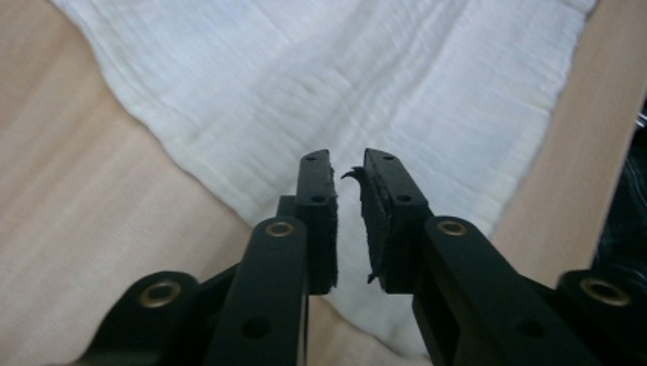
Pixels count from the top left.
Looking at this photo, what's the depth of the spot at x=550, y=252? ~145 mm
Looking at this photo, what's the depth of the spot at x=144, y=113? ~147 mm
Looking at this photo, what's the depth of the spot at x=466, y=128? ~161 mm
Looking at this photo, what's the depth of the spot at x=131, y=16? ~162 mm
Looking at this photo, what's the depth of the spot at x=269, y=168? ~144 mm
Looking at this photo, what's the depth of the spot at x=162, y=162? ~140 mm
